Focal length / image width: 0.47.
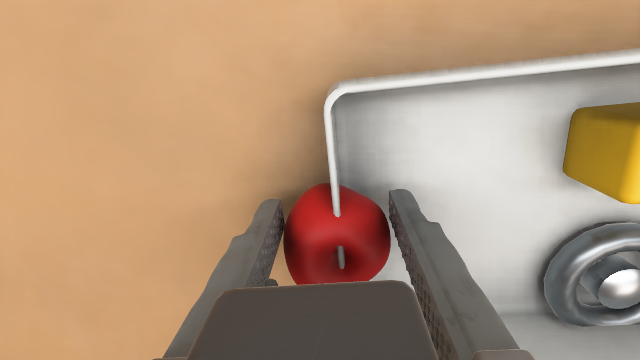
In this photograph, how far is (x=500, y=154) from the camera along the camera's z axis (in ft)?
0.567

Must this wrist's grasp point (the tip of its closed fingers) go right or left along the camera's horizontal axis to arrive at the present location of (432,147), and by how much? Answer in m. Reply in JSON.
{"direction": "right", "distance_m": 0.054}

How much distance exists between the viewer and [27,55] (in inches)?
6.68

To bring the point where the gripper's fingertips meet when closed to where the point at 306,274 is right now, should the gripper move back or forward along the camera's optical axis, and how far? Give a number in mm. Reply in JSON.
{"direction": "back", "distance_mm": 25}

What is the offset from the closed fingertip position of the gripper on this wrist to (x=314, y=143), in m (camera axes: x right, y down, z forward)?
(-0.011, -0.036, 0.011)

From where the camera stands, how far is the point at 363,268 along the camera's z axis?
0.144m

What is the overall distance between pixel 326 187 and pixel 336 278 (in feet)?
0.142

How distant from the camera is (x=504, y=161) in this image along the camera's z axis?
17.4 centimetres

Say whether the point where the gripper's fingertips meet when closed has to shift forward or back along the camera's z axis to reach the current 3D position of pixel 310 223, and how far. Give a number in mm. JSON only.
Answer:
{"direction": "back", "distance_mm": 29}

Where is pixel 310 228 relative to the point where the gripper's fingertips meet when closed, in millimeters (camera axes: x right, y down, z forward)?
(-12, 6, -30)

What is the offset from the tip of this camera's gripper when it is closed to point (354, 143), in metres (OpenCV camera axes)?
(0.011, -0.036, 0.007)

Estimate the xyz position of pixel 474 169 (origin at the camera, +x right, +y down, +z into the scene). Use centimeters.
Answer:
(8.7, -0.6, 17.7)

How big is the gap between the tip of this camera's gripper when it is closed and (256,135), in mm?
61

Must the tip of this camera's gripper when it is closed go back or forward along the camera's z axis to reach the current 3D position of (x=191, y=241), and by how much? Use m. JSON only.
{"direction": "forward", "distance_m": 0.038}

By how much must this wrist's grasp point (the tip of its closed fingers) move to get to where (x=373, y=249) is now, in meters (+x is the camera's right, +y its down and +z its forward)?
(0.016, 0.016, -0.027)

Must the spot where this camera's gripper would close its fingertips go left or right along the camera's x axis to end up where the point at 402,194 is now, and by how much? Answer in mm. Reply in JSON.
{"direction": "right", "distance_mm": 32}

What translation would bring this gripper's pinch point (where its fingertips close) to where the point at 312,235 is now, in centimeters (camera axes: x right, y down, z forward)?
(-1.2, 0.9, -3.1)

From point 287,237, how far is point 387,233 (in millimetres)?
47

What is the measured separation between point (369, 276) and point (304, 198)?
0.048 meters

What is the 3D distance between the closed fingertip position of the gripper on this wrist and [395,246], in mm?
55
